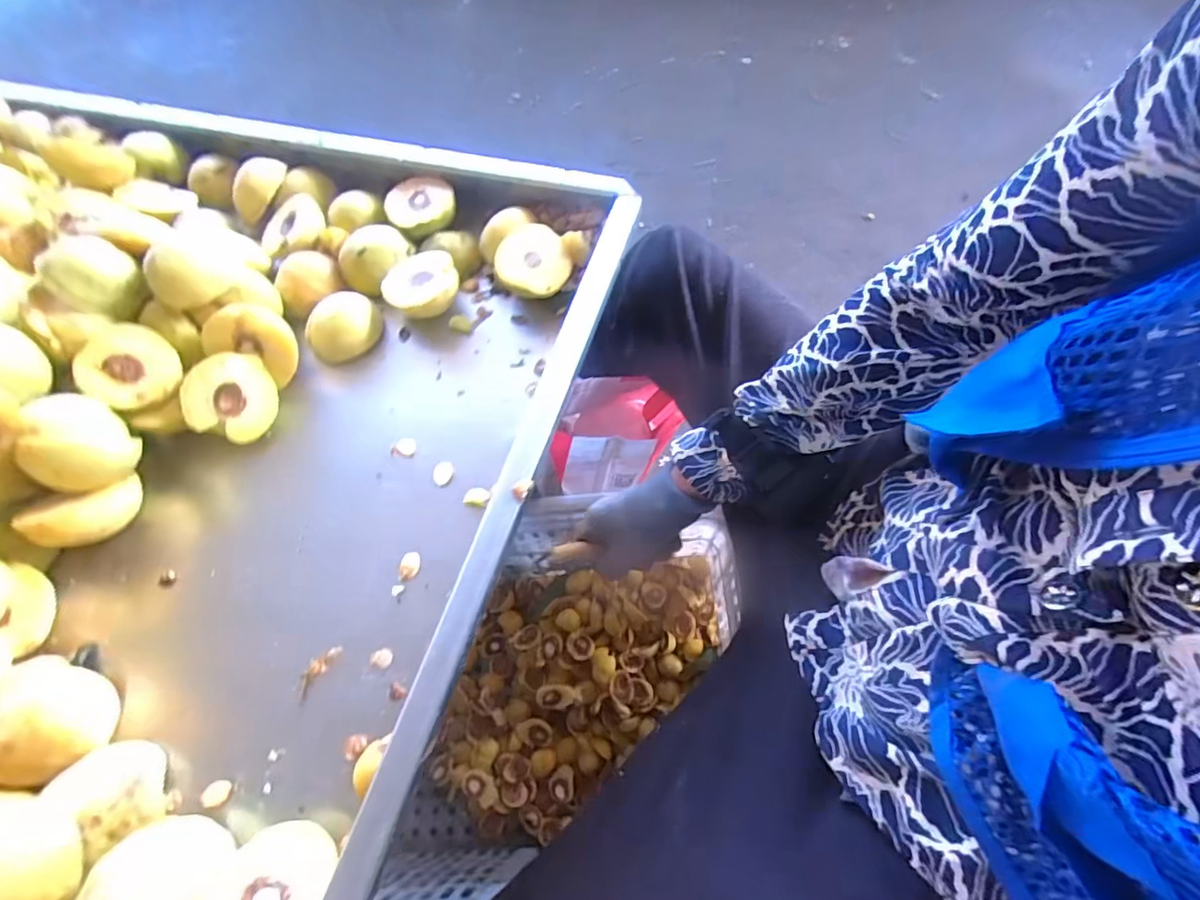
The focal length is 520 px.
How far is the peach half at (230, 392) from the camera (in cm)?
43.3
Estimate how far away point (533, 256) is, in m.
0.449
